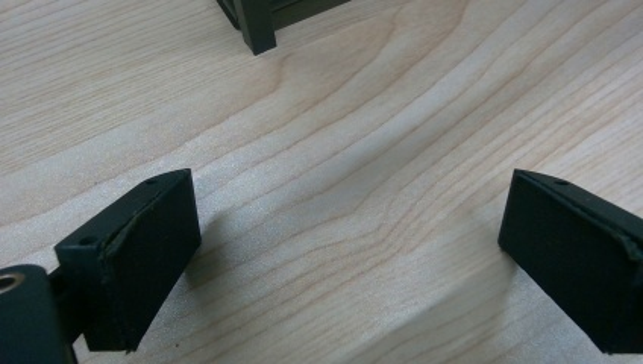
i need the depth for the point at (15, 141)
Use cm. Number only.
12.8
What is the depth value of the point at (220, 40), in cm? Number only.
15.1
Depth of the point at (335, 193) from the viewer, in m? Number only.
0.124
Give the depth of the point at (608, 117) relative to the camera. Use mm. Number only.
139
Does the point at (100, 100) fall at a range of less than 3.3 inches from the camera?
No
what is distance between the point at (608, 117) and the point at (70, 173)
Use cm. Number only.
21.9
